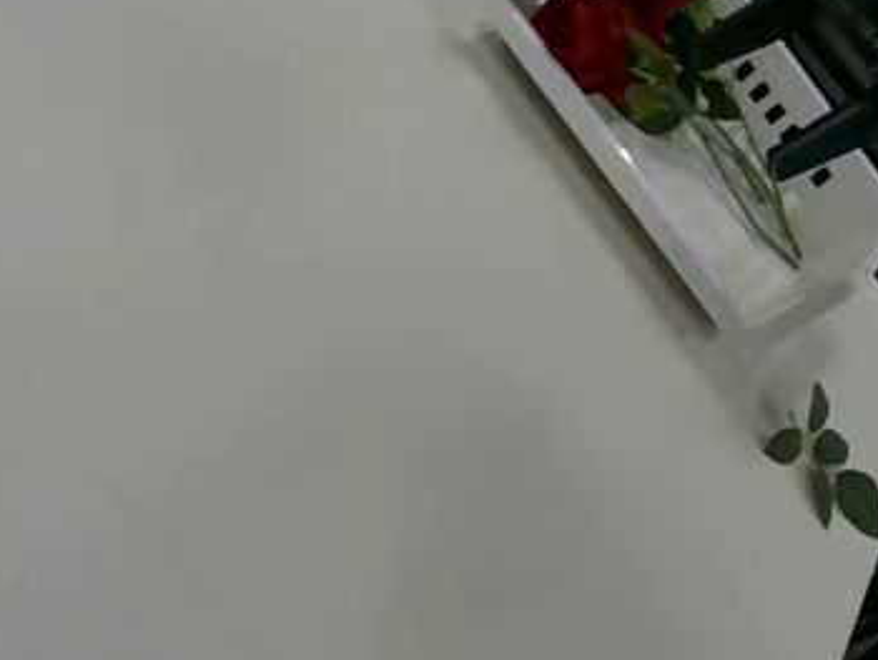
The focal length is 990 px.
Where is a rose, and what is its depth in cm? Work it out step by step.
Position in the image: (585, 33)
Edges: (563, 67), (624, 18)
Span in pixels = √((624 - 563)² + (67 - 18)²) = 78 px
Physical span ≈ 6.0 cm
Distance from the camera = focal length · physical span / span in pixels = 990 · 6.0 / 78 = 76.2 cm
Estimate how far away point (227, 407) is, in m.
0.454
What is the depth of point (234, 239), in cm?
50.6
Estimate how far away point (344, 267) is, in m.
0.552
